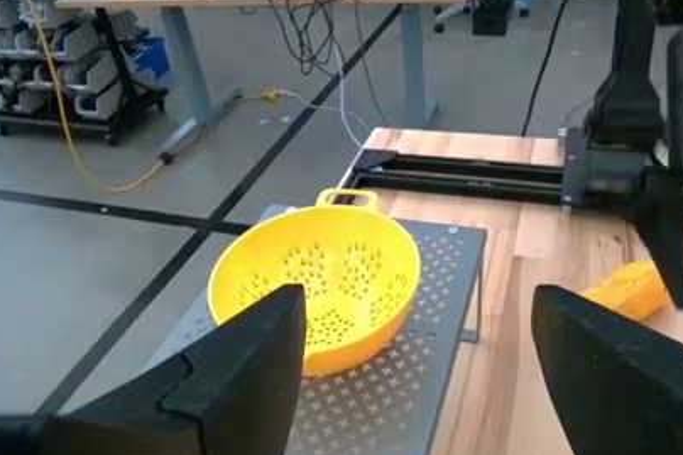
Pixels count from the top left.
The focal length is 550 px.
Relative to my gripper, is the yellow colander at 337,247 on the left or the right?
Left.
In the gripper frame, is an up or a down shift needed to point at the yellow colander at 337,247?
Down.
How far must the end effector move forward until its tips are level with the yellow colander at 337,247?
Around 0.323m.
